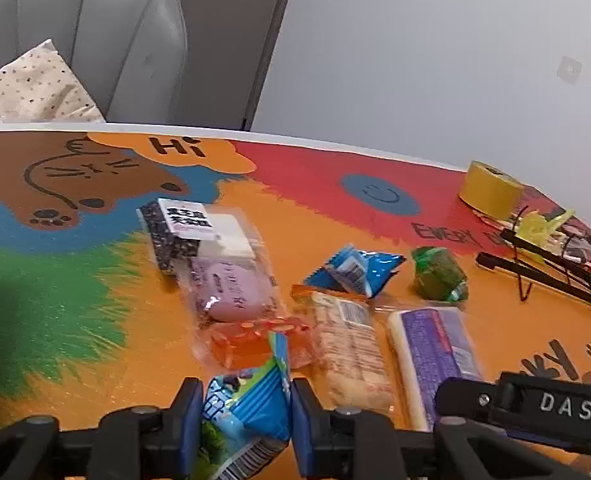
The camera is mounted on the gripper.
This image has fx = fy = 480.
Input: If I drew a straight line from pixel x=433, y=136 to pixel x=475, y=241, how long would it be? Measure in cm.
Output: Approximately 78 centimeters.
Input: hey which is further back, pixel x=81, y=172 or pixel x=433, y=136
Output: Pixel x=433, y=136.
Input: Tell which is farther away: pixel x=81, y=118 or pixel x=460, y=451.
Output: Pixel x=81, y=118.
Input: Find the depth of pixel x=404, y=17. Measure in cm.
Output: Approximately 128 centimeters.
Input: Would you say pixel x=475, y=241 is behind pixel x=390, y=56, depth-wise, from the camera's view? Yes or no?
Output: No.
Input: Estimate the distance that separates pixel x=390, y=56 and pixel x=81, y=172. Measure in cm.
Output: Approximately 119 centimeters.
